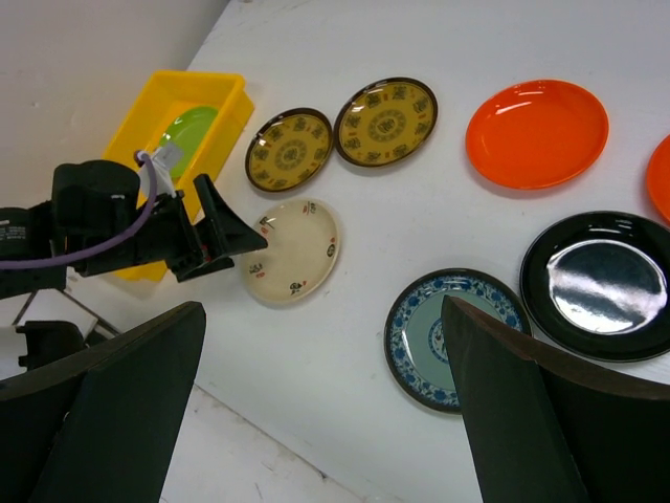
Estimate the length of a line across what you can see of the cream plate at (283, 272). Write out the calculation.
Actual size: about 15.2 cm
Edges: (272, 303), (311, 199)
Apparent size = sqrt((311 - 272)^2 + (303 - 199)^2) = 111 px
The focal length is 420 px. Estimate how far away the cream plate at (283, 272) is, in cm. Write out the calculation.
Distance from the camera = focal length * actual size / apparent size = 420 * 15.2 / 111 = 57.5 cm
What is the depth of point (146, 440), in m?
0.103
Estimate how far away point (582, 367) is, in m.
0.082
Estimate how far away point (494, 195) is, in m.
0.483
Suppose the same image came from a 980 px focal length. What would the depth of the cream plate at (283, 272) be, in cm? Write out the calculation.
Distance from the camera = focal length * actual size / apparent size = 980 * 15.2 / 111 = 134.2 cm
